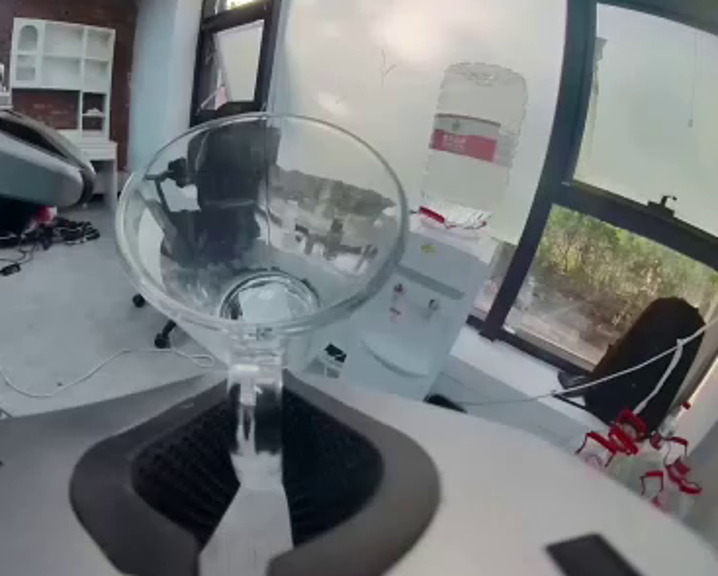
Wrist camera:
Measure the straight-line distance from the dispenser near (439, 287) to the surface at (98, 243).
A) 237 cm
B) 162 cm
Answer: A
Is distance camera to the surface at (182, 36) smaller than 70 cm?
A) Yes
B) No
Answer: B
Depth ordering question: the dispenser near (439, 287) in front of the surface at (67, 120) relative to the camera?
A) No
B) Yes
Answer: B
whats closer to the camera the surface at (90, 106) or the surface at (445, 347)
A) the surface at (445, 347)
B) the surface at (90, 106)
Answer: A
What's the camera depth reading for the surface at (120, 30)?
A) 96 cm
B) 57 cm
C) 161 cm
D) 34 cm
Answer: C
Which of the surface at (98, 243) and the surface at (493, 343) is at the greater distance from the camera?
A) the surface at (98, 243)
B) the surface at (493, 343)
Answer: A
